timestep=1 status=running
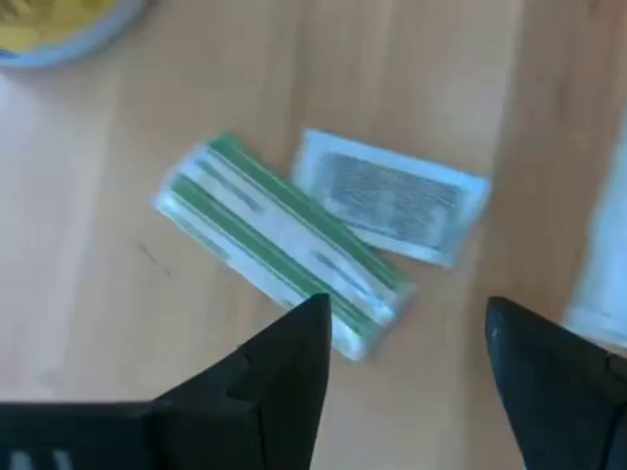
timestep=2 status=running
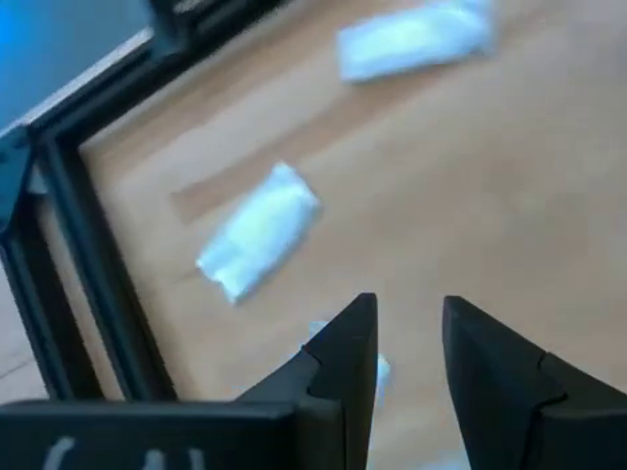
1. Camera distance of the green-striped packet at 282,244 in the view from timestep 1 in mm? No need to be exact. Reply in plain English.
The green-striped packet at 282,244 in the view from timestep 1 appears at a camera distance of 147 millimetres.
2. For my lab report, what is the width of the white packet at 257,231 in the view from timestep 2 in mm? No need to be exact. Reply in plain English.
A grasp on the white packet at 257,231 in the view from timestep 2 requires a jaw opening of about 44 millimetres.
